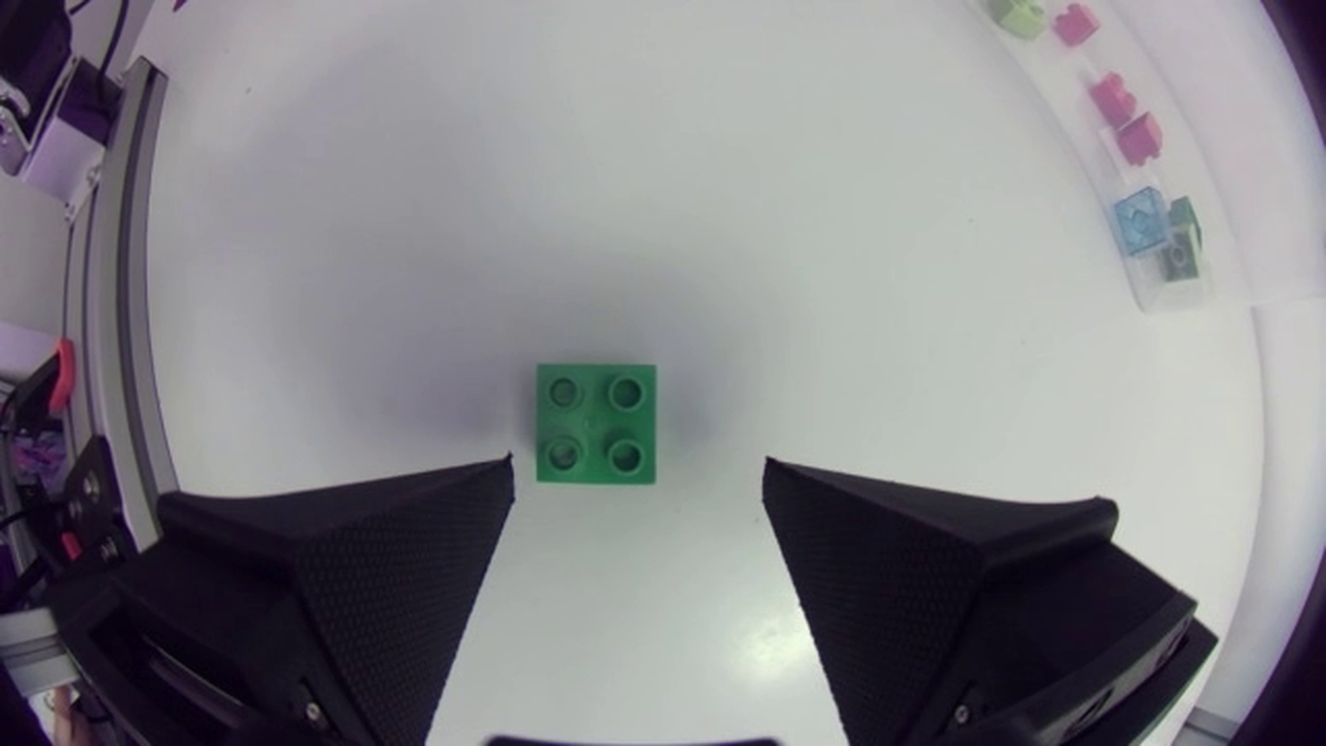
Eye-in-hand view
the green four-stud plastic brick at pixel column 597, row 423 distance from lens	12 cm.
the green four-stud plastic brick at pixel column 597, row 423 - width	3 cm.
